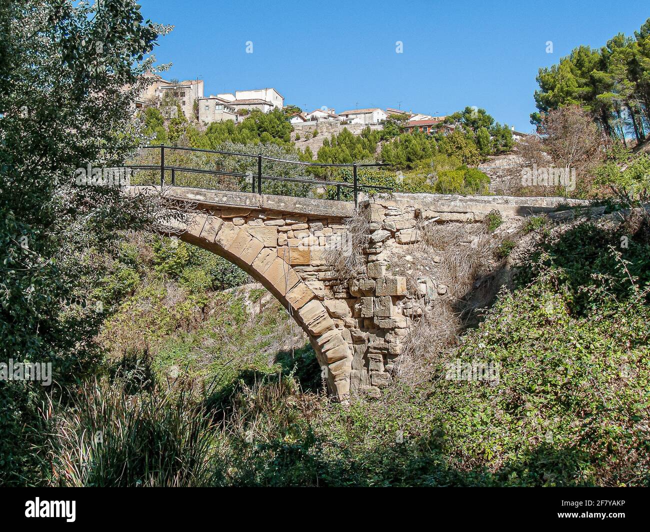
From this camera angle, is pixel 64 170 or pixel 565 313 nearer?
pixel 64 170

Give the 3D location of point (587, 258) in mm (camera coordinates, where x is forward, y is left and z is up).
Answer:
(8133, -3784, 108)

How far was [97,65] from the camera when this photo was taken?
5.52 metres

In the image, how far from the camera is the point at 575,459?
5809 mm

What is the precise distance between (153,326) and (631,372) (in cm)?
1203

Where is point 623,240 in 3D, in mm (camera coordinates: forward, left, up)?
(7879, -4169, 356)

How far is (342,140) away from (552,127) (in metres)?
18.4

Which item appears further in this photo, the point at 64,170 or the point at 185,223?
the point at 185,223

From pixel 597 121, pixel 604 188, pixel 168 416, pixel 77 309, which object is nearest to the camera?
pixel 168 416

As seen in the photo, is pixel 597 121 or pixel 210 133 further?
pixel 210 133

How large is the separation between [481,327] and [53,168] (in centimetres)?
591

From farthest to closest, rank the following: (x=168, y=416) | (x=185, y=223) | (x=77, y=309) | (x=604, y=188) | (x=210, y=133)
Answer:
(x=210, y=133) → (x=604, y=188) → (x=185, y=223) → (x=77, y=309) → (x=168, y=416)

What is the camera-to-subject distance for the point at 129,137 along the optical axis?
661cm

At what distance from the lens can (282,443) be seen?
6.10 m

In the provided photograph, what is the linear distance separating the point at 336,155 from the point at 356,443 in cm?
2815

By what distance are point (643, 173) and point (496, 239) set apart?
3939mm

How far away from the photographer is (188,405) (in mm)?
6141

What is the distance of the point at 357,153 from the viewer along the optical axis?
34.1m

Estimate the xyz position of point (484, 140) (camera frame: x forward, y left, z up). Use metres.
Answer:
(30.86, -8.72, 6.90)

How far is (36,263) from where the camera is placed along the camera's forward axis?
4938 mm

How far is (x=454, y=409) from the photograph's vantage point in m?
7.31

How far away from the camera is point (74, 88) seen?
5.78 meters

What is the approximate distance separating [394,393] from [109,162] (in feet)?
17.0
